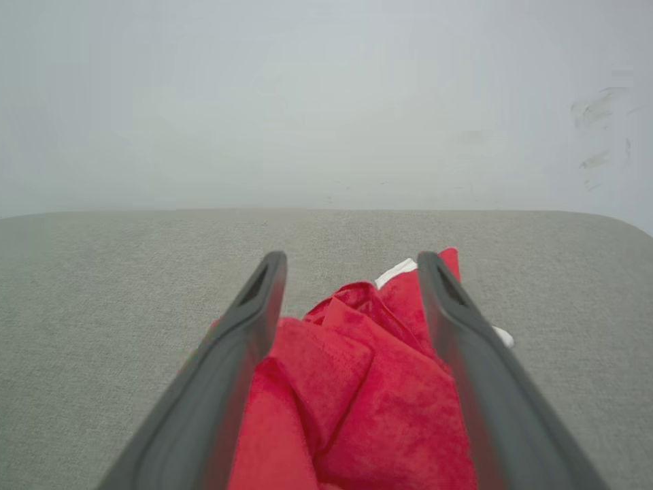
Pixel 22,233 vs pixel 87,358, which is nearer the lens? Pixel 87,358.
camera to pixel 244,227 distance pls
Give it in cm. Roughly 46.3 cm.
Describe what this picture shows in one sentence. Two grey gripper fingers reach over a crumpled red fabric item with some white parts, lying on a grey surface in front of a pale, slightly scuffed wall.
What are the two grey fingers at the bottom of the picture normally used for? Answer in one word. Gripping
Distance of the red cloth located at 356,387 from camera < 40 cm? Yes.
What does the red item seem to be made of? Soft fabric
